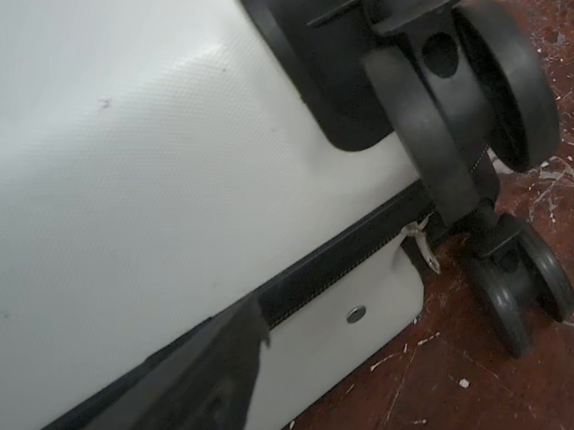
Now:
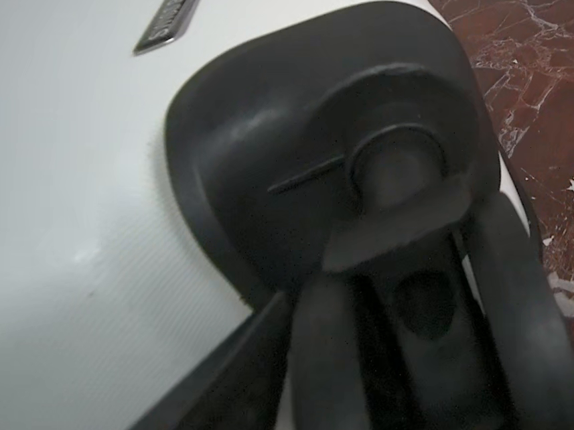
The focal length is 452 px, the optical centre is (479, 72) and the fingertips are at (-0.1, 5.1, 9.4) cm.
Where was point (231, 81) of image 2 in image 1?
out of view
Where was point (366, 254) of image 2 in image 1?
[406, 20]
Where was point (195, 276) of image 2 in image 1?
[275, 74]
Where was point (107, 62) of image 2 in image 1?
out of view
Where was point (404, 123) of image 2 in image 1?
out of view
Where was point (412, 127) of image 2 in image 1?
out of view
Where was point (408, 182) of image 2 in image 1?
out of view
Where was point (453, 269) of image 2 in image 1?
[456, 34]
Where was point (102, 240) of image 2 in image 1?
[221, 37]
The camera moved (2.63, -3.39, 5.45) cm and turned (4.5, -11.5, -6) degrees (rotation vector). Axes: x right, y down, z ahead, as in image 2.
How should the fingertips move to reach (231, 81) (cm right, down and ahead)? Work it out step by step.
Match in image 1: out of view, so can't triangulate
Depth ≈ 11.1 cm
Right of the camera = (x - centre x) · depth / focal length = (231 - 479) · 11.1 / 452 = -6.1 cm
Down from the camera = (y - centre y) · depth / focal length = (81 - 72) · 11.1 / 452 = 0.2 cm
From the fingertips = (right, down, depth) - fingertips = (-6.1, 0.2, 11.1) - (-0.1, 5.1, 9.4) = (-6.0, -4.9, 1.7) cm
If I closed now, would that point be between the fingertips? no
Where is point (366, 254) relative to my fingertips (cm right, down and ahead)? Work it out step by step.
Match in image 1: (406, 20)
Lens distortion: small, but non-square pixels can throw off triangulation
Depth ≈ 8.1 cm
Right of the camera ≈ -2.0 cm
Down from the camera ≈ 3.1 cm
From the fingertips = (right, down, depth) - fingertips = (-2.0, 3.1, 8.1) - (-0.1, 5.1, 9.4) = (-1.9, -2.0, -1.3) cm
If I closed now, would that point be between the fingertips? no
